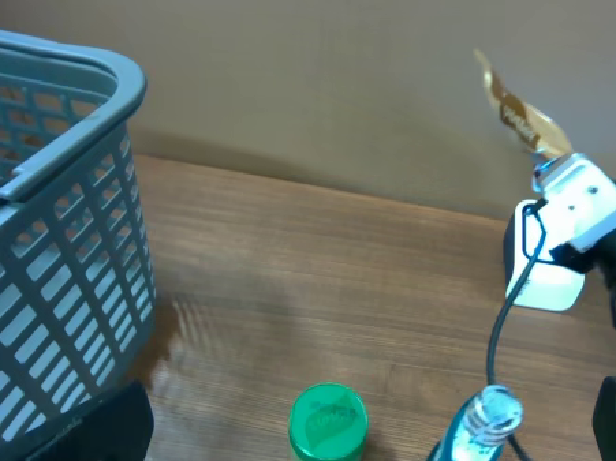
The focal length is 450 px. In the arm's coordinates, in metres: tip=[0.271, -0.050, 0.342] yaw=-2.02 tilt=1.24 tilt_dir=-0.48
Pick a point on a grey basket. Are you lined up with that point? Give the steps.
Grey basket: pixel (48, 292)
Spot straight below the gripper: below the image
Offset right in the image ≈ -0.203 m
Offset up in the image ≈ 0.142 m
Image right, in the arm's axes = (cos(yaw), sin(yaw)) = (cos(-2.02), sin(-2.02)) = (-0.434, -0.901)
Image up, in the arm's axes = (-sin(yaw), cos(yaw)) = (0.901, -0.434)
Move = offset right * image right + offset up * image up = -0.203 * (-0.434, -0.901) + 0.142 * (0.901, -0.434) = (0.216, 0.121) m
Goal = tip + move = (0.271, -0.050) + (0.216, 0.121) = (0.487, 0.071) m
Distance to move = sqrt(0.216^2 + 0.121^2) = 0.248 m
Lined up (within 0.02 m)? 0.248 >= 0.02, so no
